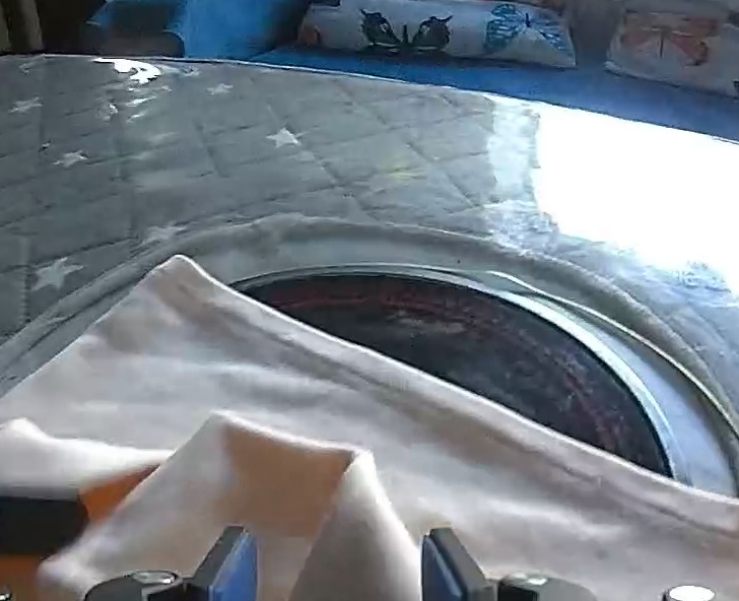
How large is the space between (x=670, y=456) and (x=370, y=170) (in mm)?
239

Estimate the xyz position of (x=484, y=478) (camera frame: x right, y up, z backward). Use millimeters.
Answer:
(38, -57, -238)

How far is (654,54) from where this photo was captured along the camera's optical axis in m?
1.488

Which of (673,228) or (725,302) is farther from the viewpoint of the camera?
(673,228)

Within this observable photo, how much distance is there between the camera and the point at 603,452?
24.3 centimetres

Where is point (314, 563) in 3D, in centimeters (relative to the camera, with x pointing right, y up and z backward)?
(-1.2, -5.7, -15.5)

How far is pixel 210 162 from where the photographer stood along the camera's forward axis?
1.430ft

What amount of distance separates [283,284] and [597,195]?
0.179 metres

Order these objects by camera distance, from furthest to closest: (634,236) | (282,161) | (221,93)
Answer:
(221,93), (282,161), (634,236)

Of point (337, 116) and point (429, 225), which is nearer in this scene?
point (429, 225)

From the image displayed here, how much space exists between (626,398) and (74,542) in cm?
19.9

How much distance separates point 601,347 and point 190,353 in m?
0.164

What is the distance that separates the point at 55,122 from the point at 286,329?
321 mm

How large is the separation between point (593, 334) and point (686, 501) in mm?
94

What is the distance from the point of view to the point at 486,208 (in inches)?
15.04

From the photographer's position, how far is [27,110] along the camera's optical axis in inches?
21.28

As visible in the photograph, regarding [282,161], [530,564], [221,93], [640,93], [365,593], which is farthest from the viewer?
[640,93]

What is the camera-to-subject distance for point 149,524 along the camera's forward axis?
0.573 feet

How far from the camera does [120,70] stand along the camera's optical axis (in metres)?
0.598

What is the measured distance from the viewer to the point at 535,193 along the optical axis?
393 millimetres

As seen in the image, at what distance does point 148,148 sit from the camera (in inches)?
18.09

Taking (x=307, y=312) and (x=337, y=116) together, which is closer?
(x=307, y=312)

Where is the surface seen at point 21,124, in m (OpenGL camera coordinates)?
(-0.260, 0.138, -0.517)
